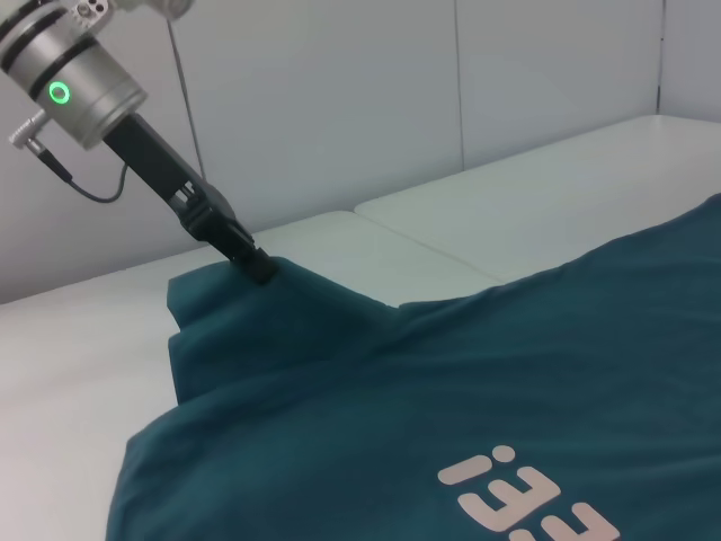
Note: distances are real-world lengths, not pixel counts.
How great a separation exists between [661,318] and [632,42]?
0.79m

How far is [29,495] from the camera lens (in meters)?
0.49

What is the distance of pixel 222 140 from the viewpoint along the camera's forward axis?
36.72 inches

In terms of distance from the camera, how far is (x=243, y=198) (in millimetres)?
978

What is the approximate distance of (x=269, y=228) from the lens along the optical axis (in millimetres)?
1014

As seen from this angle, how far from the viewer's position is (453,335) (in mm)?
588

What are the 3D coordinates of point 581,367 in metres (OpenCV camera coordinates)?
(0.164, 0.074, 0.527)

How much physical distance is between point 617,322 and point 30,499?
47.6cm

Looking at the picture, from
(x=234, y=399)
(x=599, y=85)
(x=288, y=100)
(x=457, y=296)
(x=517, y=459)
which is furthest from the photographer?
(x=599, y=85)

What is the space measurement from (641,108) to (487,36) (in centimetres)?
38.2

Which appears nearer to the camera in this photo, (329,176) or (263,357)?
(263,357)

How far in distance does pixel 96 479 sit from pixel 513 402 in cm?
30.7

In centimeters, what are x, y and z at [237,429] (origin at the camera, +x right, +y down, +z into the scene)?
(-9.6, 11.6, 50.4)

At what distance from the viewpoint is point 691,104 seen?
1.21 meters

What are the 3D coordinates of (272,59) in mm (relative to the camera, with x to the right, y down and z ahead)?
(-129, -287, 925)

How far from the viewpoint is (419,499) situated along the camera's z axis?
41.6cm

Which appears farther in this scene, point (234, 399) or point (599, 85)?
point (599, 85)

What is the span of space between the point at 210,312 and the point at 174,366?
53 millimetres

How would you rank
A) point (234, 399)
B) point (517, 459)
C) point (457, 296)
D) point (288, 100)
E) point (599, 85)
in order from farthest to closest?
point (599, 85) > point (288, 100) > point (457, 296) > point (234, 399) > point (517, 459)

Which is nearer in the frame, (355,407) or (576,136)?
(355,407)

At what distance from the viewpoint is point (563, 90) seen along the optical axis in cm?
118.2

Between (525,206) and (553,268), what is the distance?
0.756 ft

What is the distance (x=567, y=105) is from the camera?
1198 mm
